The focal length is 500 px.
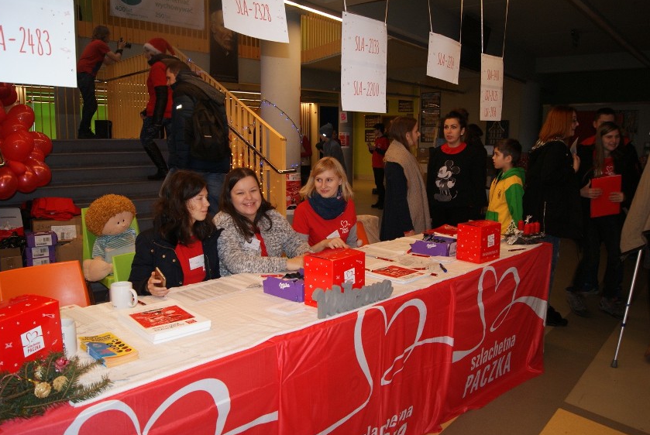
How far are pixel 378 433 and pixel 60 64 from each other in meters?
1.82

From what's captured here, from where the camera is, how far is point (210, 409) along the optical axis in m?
1.43

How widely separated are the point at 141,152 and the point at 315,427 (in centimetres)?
577

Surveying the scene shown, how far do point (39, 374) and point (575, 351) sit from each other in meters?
3.36

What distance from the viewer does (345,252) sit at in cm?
202

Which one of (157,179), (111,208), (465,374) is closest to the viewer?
(465,374)

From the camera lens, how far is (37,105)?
9429mm

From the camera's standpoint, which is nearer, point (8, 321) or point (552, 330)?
point (8, 321)

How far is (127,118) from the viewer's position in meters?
8.57

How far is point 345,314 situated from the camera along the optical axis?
1.83 metres

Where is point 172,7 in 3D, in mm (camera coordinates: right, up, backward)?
(-2485, 3424, -8134)

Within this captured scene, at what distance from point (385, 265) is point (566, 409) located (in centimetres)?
130

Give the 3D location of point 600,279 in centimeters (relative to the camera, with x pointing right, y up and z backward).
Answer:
(290, -65, -527)

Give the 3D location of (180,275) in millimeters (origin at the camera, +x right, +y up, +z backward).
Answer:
(-685, -276, -2363)

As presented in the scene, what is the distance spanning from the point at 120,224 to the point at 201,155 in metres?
0.95

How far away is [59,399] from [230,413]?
0.50 m

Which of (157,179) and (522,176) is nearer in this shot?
(522,176)

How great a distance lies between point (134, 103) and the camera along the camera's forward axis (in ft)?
27.1

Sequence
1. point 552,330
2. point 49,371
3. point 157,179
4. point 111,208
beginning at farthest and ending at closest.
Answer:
point 157,179
point 552,330
point 111,208
point 49,371

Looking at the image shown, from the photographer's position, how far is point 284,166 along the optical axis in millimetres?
6079

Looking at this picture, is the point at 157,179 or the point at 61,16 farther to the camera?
the point at 157,179

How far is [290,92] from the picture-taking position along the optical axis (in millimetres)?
6703

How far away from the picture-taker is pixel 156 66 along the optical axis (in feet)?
16.1
